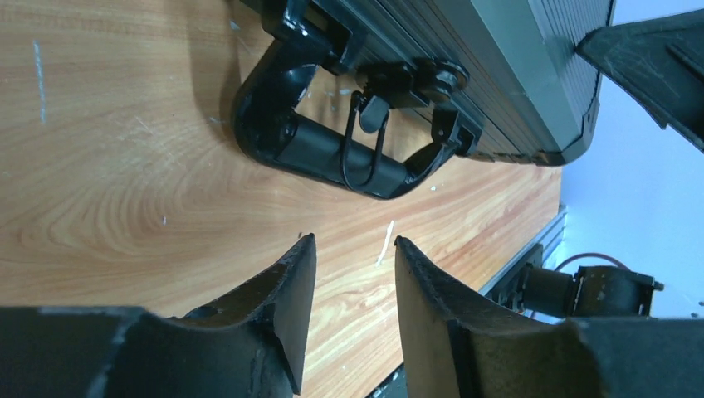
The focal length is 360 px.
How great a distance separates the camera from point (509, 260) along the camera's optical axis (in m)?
0.479

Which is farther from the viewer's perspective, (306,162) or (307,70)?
(306,162)

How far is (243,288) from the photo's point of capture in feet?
0.299

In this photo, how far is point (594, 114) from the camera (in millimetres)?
252

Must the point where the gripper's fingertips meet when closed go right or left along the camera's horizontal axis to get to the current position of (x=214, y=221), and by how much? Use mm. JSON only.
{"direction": "left", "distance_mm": 60}

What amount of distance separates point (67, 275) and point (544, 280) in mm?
509

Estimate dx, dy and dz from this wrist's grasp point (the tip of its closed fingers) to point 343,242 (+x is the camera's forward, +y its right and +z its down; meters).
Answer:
(0.068, -0.008, 0.007)

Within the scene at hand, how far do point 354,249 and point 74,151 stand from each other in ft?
0.493

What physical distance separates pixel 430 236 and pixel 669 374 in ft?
0.890

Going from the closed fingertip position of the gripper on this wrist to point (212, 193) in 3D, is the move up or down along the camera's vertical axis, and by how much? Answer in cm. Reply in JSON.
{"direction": "up", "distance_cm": 2.1}

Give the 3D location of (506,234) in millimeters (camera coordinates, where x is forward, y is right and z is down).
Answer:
(454, 187, 40)

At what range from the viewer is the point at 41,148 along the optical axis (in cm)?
10.6

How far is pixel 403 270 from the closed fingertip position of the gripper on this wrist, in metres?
0.036

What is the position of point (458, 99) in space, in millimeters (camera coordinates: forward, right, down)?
(185, 52, -53)

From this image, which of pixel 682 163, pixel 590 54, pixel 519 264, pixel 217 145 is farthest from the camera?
pixel 682 163

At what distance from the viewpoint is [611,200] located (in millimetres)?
689

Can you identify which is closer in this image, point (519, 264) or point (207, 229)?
point (207, 229)

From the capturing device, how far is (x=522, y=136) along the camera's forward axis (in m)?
0.220

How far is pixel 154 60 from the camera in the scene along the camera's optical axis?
0.414ft

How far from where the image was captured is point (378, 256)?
9.72 inches

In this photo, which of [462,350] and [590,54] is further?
[590,54]

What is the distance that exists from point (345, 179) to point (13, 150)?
11.6cm

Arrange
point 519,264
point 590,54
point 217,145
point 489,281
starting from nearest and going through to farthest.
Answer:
point 217,145 → point 590,54 → point 489,281 → point 519,264

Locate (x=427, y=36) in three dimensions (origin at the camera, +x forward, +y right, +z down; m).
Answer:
(0.132, 0.026, -0.061)

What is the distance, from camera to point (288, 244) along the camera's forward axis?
0.184 m

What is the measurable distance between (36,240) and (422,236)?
237 mm
